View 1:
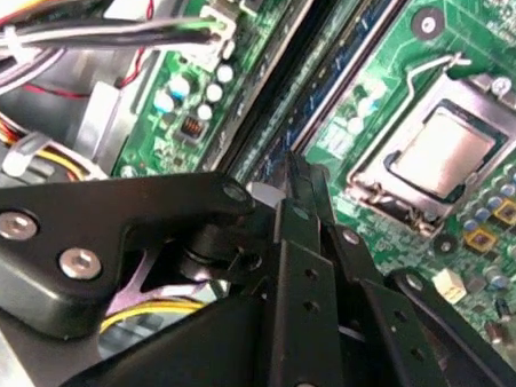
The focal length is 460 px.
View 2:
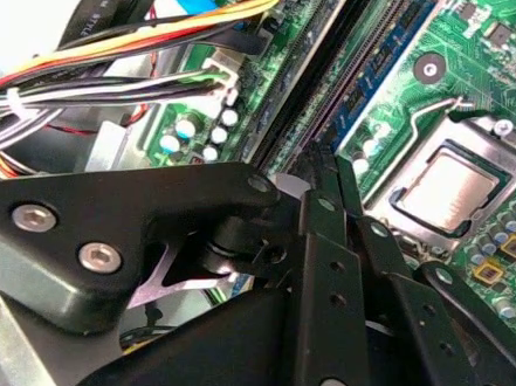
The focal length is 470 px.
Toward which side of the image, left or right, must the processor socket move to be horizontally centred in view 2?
left
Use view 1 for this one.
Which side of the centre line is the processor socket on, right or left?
right
